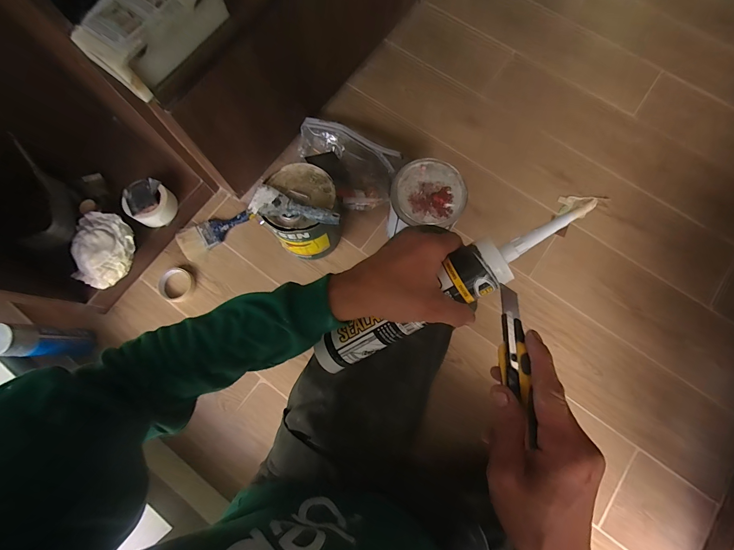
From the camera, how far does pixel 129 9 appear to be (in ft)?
1.69

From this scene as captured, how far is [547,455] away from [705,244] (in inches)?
40.00

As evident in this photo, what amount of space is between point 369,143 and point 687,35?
128.7 centimetres

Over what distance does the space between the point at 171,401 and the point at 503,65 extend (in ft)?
4.08

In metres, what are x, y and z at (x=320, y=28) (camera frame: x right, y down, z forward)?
(-0.110, -0.586, 0.780)

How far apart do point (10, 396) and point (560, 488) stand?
37.7cm

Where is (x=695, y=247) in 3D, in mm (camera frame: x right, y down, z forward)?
(852, -70, 850)

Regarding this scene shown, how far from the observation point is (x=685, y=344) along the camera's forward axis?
840mm

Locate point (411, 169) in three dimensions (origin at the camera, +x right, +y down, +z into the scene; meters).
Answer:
(0.097, -0.228, 0.712)

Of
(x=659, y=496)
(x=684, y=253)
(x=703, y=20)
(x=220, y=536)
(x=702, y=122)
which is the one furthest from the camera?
(x=703, y=20)

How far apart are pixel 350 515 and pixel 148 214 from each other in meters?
0.78

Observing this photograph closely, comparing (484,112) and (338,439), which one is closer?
(338,439)

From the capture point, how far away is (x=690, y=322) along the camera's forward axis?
0.82 m

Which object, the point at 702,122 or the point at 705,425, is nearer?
the point at 705,425

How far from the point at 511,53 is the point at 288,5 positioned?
75.4cm

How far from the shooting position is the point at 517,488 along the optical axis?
222 millimetres

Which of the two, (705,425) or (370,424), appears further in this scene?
(705,425)

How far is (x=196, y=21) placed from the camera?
52.5cm

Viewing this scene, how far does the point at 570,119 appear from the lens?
954 mm

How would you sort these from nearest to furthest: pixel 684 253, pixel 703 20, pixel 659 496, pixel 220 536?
pixel 220 536, pixel 659 496, pixel 684 253, pixel 703 20

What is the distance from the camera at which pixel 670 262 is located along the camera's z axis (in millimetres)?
841

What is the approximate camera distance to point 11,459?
0.21m

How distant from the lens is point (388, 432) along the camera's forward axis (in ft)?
1.36
